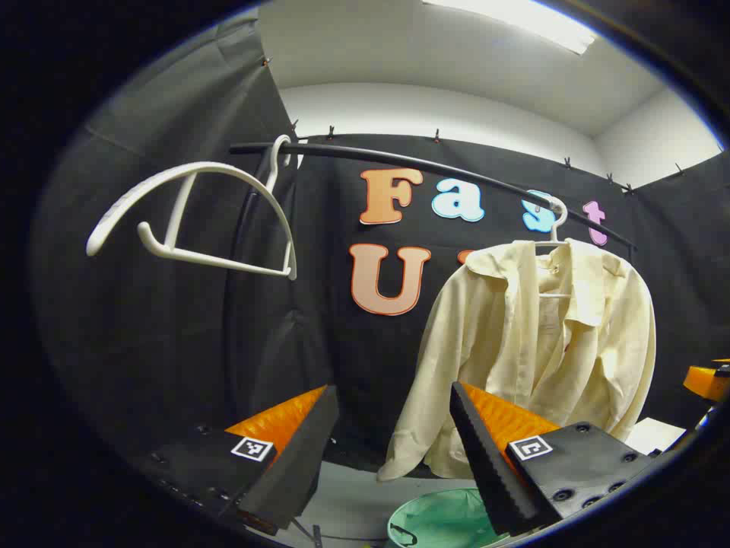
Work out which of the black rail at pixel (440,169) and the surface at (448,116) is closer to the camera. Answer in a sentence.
Of the two, the black rail at pixel (440,169) and the surface at (448,116), the one nearest the camera is the black rail at pixel (440,169).
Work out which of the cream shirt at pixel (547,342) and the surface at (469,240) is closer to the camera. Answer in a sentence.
Of the two, the cream shirt at pixel (547,342) and the surface at (469,240), the one nearest the camera is the cream shirt at pixel (547,342).
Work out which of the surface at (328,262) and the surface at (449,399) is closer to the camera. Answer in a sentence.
Of the two, the surface at (328,262) and the surface at (449,399), the one nearest the camera is the surface at (449,399).
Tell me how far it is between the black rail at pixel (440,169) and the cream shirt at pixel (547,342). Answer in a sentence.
The black rail at pixel (440,169) and the cream shirt at pixel (547,342) sit about 0.357 m from each other.
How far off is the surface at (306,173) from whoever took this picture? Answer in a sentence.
Along the camera's viewing axis, the surface at (306,173) is 1.122 m out.
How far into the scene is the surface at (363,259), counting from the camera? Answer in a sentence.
In camera coordinates, the surface at (363,259) has a depth of 1.053 m.
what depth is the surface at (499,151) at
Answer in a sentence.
Looking through the camera, the surface at (499,151) is about 1.015 m away.
